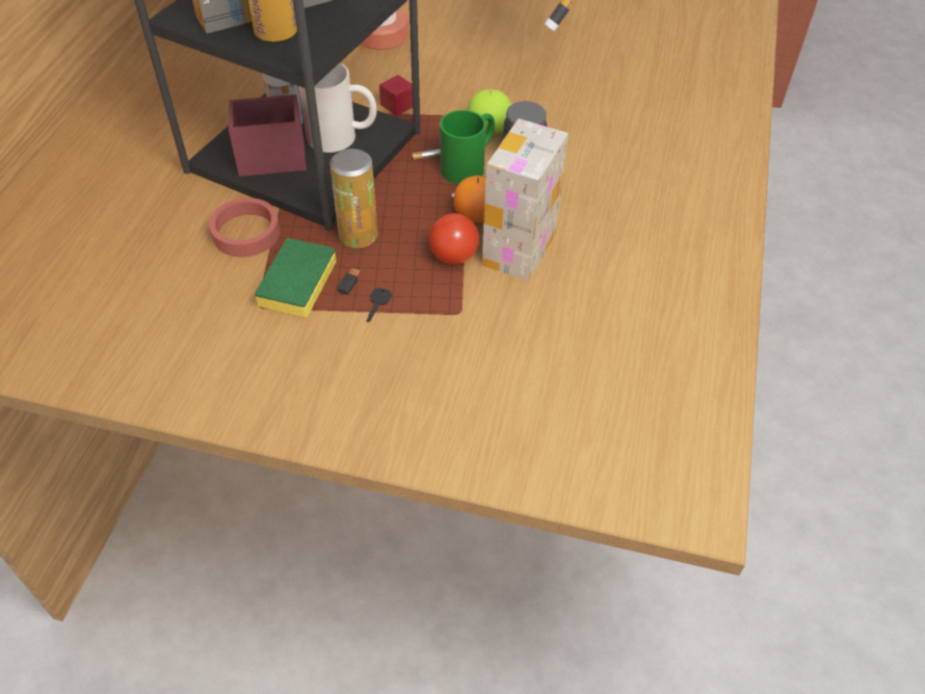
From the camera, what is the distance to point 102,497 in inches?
69.11

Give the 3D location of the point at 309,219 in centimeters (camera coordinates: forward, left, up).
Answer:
(127.1, 21.4, 17.9)

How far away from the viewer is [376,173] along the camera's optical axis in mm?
1330

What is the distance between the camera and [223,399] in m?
1.079

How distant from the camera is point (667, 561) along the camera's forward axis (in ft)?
5.894

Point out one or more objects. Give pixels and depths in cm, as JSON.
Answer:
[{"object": "box", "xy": [522, 198], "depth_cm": 110.3}]

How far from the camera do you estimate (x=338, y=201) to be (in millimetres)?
1179

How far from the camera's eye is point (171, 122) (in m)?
1.262

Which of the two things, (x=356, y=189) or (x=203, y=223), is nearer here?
(x=356, y=189)

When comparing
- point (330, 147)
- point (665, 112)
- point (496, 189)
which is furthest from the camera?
point (665, 112)

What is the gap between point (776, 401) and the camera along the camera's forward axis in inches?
80.59

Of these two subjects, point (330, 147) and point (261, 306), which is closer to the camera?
point (261, 306)

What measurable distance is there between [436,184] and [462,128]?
9.0 centimetres

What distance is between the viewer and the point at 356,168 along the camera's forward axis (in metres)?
1.141

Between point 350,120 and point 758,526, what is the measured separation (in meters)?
1.159

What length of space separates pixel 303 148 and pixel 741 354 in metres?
0.677

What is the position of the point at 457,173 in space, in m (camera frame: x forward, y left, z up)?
(1.309, 0.008, 0.251)

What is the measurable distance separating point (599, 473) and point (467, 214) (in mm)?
419
